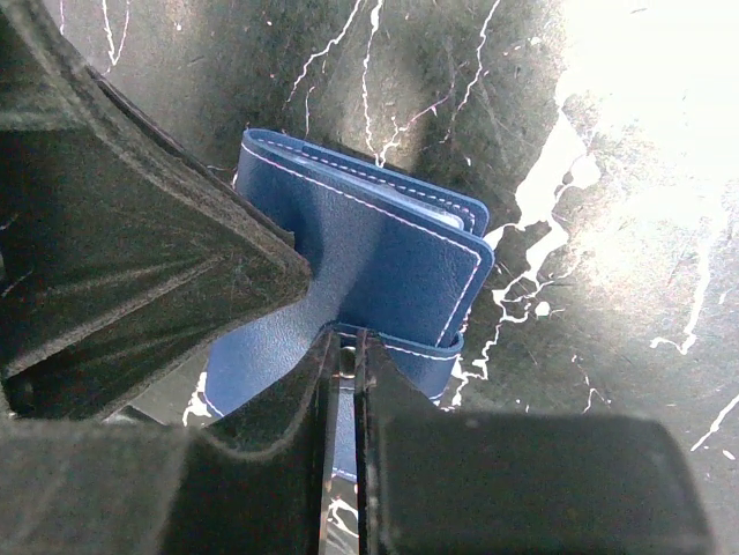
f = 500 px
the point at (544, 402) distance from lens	0.170m
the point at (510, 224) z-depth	0.145m
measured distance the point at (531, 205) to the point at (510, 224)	0.008m
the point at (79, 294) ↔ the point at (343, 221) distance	0.070m
